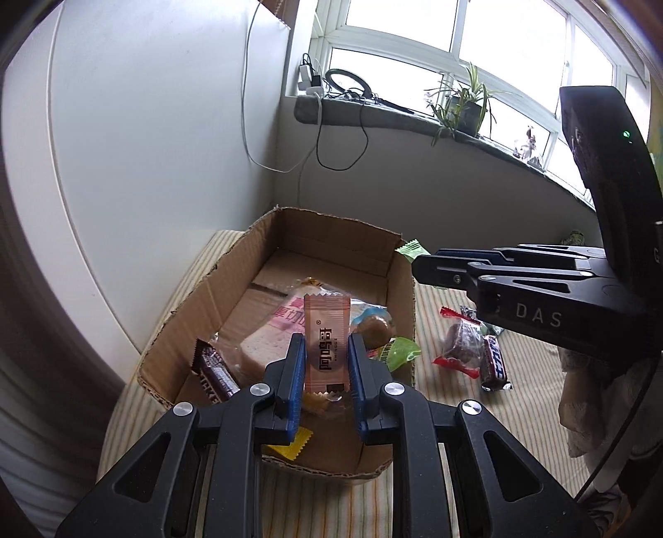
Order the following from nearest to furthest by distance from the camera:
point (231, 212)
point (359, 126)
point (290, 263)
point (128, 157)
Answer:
point (128, 157), point (290, 263), point (231, 212), point (359, 126)

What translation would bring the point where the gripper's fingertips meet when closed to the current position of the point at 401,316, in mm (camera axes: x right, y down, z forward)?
(68, 2, 91)

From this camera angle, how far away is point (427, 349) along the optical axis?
0.248 metres

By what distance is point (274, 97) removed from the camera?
0.496m

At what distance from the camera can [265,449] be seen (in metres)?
0.146

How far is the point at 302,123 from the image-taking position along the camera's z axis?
583 millimetres

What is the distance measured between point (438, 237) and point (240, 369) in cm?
74.1

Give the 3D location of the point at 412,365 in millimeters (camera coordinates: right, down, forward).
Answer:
(58, 61, 160)

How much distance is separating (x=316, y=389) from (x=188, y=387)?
13.1cm

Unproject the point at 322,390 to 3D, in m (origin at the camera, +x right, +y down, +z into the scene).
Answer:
(-0.002, 0.054, 0.112)

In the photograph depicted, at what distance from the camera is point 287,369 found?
90mm

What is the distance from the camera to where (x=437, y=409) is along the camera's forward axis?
2.72 inches

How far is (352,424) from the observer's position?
0.573ft

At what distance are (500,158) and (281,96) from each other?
652 millimetres

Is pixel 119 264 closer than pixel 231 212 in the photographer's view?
Yes

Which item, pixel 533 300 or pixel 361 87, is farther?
pixel 361 87

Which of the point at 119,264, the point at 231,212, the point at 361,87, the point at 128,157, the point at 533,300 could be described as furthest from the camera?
the point at 361,87

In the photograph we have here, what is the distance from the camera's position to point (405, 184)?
665 millimetres

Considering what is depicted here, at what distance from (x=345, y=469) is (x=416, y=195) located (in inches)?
27.42

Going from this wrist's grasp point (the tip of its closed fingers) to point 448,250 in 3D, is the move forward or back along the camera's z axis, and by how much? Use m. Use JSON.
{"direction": "forward", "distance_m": 0.034}

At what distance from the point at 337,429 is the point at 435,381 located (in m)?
0.111

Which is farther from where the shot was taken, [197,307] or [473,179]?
[473,179]

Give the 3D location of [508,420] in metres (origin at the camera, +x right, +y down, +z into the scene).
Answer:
(0.188, 0.150, 0.182)

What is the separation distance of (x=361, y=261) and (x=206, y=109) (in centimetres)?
28.3

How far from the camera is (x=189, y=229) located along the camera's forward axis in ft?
0.941

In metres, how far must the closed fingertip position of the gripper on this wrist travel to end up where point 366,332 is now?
0.069

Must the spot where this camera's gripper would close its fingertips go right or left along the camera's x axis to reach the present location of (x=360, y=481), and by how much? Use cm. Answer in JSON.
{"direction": "right", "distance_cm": 1.9}
